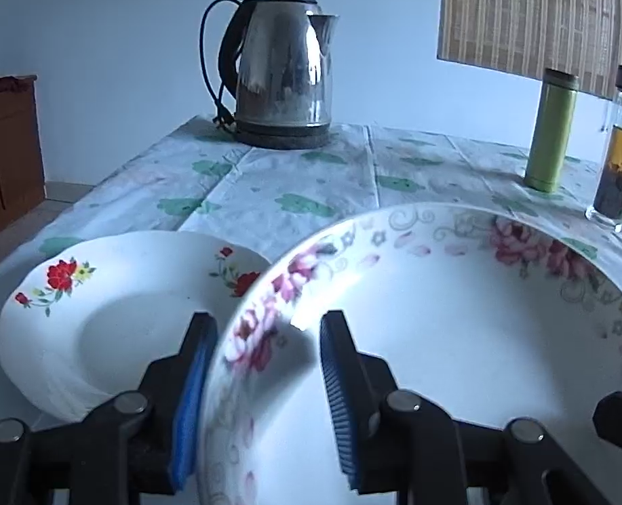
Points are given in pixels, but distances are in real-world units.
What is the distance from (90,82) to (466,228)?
2.249 meters

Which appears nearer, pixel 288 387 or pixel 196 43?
pixel 288 387

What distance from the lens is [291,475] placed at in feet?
0.351

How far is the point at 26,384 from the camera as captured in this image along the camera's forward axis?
15.8 centimetres

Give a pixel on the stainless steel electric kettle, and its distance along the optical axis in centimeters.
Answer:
(281, 70), 58.2 centimeters

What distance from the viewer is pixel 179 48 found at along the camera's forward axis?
5.677 feet

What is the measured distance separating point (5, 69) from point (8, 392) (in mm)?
2573

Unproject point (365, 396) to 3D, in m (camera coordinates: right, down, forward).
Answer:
(0.012, 0.031, 0.085)

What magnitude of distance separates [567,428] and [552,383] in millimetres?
20

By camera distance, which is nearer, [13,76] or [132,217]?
[132,217]

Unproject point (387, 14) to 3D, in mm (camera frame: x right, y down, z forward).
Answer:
(365, -1041, 1602)

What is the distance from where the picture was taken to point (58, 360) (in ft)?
0.646

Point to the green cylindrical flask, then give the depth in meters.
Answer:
(551, 128), 0.530 meters

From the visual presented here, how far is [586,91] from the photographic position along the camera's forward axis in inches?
65.43

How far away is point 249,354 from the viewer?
112 mm

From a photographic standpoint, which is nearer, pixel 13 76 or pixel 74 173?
pixel 13 76

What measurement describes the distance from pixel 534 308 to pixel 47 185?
2.636 meters

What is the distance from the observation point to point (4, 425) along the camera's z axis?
2.35 inches

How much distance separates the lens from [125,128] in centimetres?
195.1
